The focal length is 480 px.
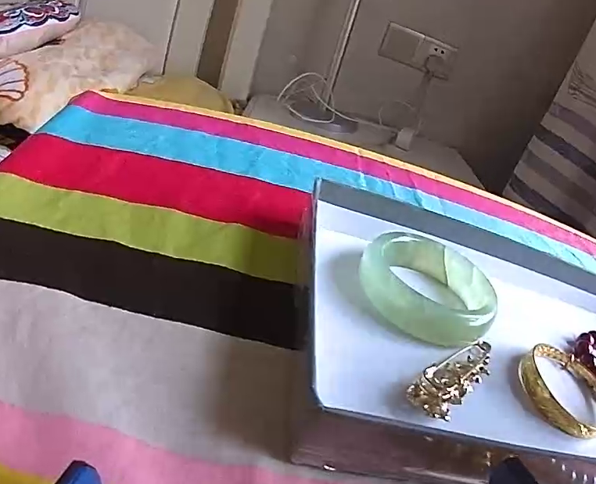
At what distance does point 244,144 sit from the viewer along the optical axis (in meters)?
0.38

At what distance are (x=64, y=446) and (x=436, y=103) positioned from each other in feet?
3.69

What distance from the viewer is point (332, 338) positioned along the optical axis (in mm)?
207

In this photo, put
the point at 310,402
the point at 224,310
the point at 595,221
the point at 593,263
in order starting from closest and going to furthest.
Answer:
the point at 310,402
the point at 224,310
the point at 593,263
the point at 595,221

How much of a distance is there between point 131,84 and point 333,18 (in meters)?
0.46

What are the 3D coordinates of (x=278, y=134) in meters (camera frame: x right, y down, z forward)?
(-0.017, -0.095, 0.417)

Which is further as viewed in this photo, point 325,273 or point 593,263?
point 593,263

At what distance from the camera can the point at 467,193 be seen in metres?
0.43

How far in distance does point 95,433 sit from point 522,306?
10.03 inches

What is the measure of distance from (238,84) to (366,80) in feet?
0.95

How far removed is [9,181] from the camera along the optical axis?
9.96 inches

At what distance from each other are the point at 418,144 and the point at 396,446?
0.99 m

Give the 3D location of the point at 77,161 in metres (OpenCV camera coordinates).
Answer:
(-0.144, -0.058, 0.294)

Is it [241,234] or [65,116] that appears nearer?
[241,234]

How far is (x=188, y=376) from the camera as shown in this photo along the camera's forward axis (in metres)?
0.17

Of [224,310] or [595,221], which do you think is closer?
[224,310]

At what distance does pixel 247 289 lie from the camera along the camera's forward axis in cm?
22.6

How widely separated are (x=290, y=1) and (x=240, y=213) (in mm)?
880

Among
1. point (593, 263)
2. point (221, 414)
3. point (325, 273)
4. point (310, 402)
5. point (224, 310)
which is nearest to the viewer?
point (310, 402)

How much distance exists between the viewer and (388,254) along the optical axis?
261mm

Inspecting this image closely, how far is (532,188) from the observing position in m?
0.87

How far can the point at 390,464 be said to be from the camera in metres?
0.15

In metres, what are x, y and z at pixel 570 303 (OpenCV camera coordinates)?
(0.197, 0.037, 0.308)
